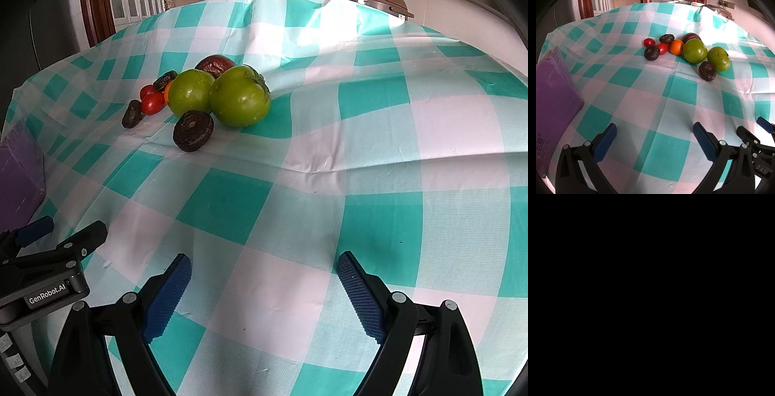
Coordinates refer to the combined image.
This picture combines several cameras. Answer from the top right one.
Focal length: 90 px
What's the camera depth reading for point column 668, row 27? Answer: approx. 9.6 in
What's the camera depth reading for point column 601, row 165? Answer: approx. 3.2 in
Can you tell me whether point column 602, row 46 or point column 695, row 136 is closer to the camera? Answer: point column 695, row 136
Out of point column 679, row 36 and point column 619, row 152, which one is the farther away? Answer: point column 679, row 36
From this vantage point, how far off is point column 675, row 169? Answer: approx. 3.3 in
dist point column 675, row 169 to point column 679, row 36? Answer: approx. 13.4 in
